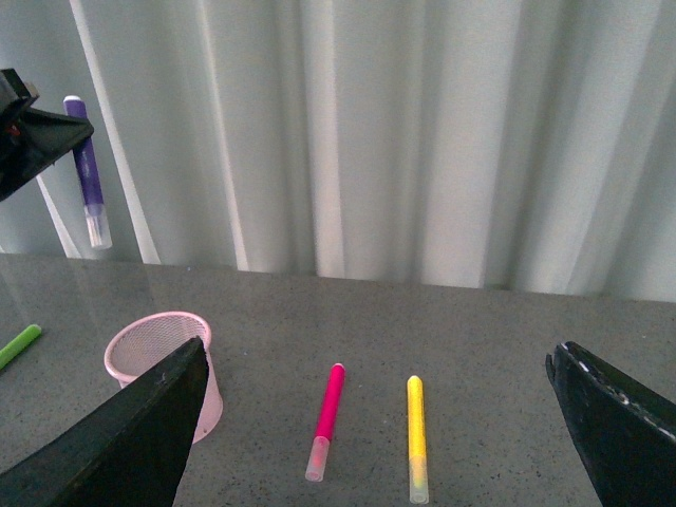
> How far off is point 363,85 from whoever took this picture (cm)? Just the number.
51.1
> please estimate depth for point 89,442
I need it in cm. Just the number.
6.6
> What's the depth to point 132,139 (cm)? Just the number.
58.9
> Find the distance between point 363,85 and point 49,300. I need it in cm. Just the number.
54.5
